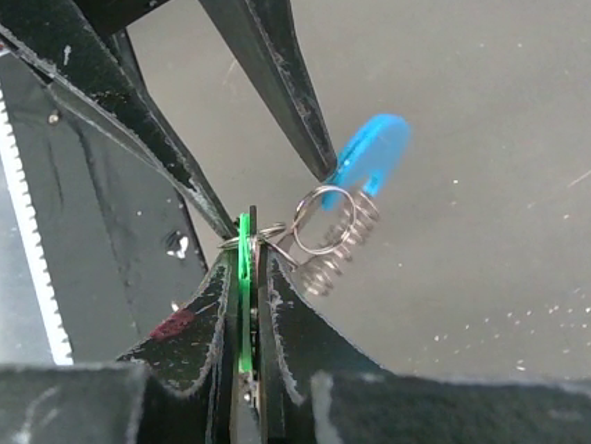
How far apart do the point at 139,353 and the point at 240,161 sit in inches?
13.46

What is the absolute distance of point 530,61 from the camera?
40.9 cm

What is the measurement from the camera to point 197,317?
9.6 cm

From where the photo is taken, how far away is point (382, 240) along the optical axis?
0.399 metres

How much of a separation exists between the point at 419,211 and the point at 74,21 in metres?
0.322

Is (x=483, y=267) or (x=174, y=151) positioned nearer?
(x=174, y=151)

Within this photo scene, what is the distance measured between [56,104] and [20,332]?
181 millimetres

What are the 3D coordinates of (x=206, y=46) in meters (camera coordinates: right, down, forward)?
(-0.073, -0.143, 0.431)

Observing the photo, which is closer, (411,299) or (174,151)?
(174,151)

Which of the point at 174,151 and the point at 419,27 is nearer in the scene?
the point at 174,151

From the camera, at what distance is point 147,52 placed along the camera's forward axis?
0.435m

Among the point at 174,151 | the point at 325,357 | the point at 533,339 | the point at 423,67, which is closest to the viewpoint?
the point at 325,357

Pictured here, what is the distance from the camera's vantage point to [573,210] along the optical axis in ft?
1.285

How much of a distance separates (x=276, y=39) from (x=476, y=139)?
30.7cm

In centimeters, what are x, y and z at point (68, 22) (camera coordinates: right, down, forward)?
(-4.8, -4.2, 10.9)

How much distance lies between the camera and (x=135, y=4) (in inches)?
6.32

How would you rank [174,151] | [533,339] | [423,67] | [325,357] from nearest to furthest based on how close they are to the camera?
[325,357], [174,151], [533,339], [423,67]

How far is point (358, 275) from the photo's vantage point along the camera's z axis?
15.61 inches

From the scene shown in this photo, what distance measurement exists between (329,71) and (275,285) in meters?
0.334

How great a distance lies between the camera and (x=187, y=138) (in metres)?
0.422

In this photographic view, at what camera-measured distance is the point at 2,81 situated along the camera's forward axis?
1.431 ft

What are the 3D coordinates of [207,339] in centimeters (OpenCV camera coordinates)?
(-1.4, 1.8, 8.6)

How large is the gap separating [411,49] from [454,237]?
0.148m
